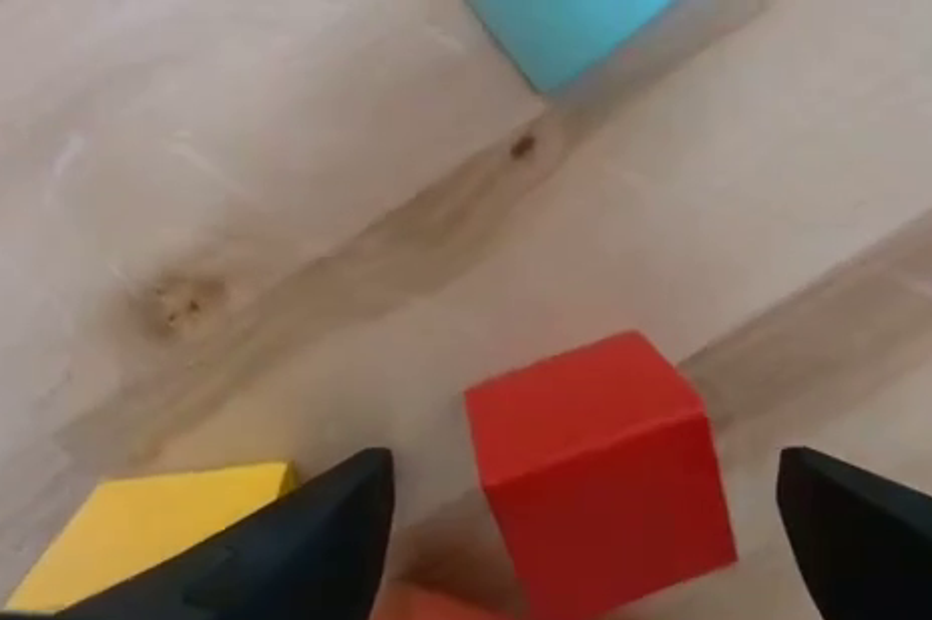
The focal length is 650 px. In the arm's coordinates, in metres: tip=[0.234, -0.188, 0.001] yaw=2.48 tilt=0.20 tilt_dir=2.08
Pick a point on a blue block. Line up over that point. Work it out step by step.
Blue block: at (557, 33)
Where the gripper would land: (579, 480)
Error right in the image ~ -0.005 m
Error up in the image ~ 0.067 m
Image right, in the arm's axes = (cos(yaw), sin(yaw)) = (cos(2.48), sin(2.48)) = (-0.789, 0.614)
Image up, in the arm's axes = (-sin(yaw), cos(yaw)) = (-0.614, -0.789)
Move = error right * image right + error up * image up = -0.005 * (-0.789, 0.614) + 0.067 * (-0.614, -0.789) = (-0.037, -0.056) m
Target = tip + move = (0.234, -0.188) + (-0.037, -0.056) = (0.197, -0.244) m
Distance to move = sqrt((-0.037)**2 + (-0.056)**2) = 0.067 m
Lined up before moving (within 0.02 m)? 0.067 >= 0.02, so no
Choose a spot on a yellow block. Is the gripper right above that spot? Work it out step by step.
Yellow block: at (145, 518)
Where the gripper would land: (579, 480)
Error right in the image ~ -0.066 m
Error up in the image ~ 0.004 m
Image right, in the arm's axes = (cos(yaw), sin(yaw)) = (cos(2.48), sin(2.48)) = (-0.789, 0.614)
Image up, in the arm's axes = (-sin(yaw), cos(yaw)) = (-0.614, -0.789)
Move = error right * image right + error up * image up = -0.066 * (-0.789, 0.614) + 0.004 * (-0.614, -0.789) = (0.050, -0.044) m
Target = tip + move = (0.234, -0.188) + (0.050, -0.044) = (0.284, -0.232) m
Distance to move = sqrt(0.050**2 + (-0.044)**2) = 0.067 m
Lined up (within 0.02 m)? 0.067 >= 0.02, so no
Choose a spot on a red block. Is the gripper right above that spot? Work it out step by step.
Red block: at (587, 422)
Where the gripper would land: (579, 480)
Error right in the image ~ -0.004 m
Error up in the image ~ 0.020 m
Image right, in the arm's axes = (cos(yaw), sin(yaw)) = (cos(2.48), sin(2.48)) = (-0.789, 0.614)
Image up, in the arm's axes = (-sin(yaw), cos(yaw)) = (-0.614, -0.789)
Move = error right * image right + error up * image up = -0.004 * (-0.789, 0.614) + 0.020 * (-0.614, -0.789) = (-0.009, -0.018) m
Target = tip + move = (0.234, -0.188) + (-0.009, -0.018) = (0.225, -0.206) m
Distance to move = sqrt((-0.009)**2 + (-0.018)**2) = 0.02012 m
Lined up (within 0.02 m)? 0.02012 >= 0.02, so no
